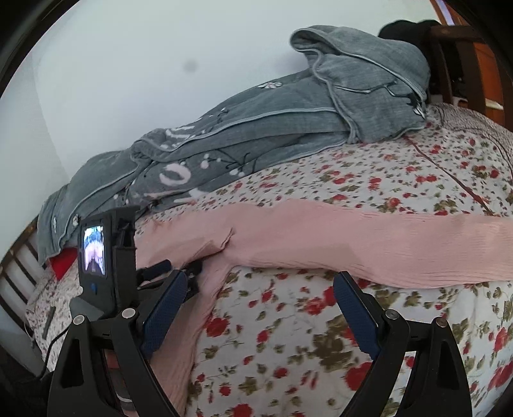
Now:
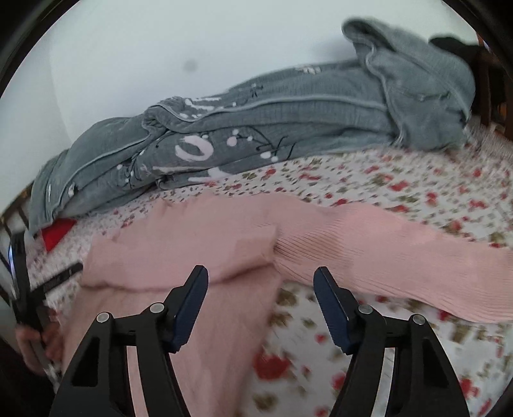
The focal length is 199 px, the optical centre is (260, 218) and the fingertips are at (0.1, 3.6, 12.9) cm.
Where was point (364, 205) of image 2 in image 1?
[301, 201]
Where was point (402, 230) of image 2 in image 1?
[330, 216]
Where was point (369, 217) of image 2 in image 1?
[302, 210]
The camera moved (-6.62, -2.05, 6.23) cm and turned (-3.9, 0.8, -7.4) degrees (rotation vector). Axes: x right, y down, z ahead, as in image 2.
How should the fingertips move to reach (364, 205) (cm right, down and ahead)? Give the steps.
Same point in image 1: (301, 201)
Lens distortion: too large to triangulate
Depth ≈ 19.7 cm
Right of the camera ≈ 11.4 cm
Down from the camera ≈ -1.4 cm
From the fingertips = (right, down, depth) - fingertips = (11.4, -1.4, 19.7) - (0.1, 3.6, 12.9) = (11.3, -5.0, 6.8) cm
Would the fingertips close on that exact spot? no
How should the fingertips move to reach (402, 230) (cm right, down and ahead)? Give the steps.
Same point in image 1: (330, 216)
Lens distortion: too large to triangulate
Depth ≈ 16.9 cm
Right of the camera ≈ 15.0 cm
Down from the camera ≈ 1.3 cm
From the fingertips = (right, down, depth) - fingertips = (15.0, 1.3, 16.9) - (0.1, 3.6, 12.9) = (14.9, -2.3, 4.0) cm
Would the fingertips close on that exact spot? no
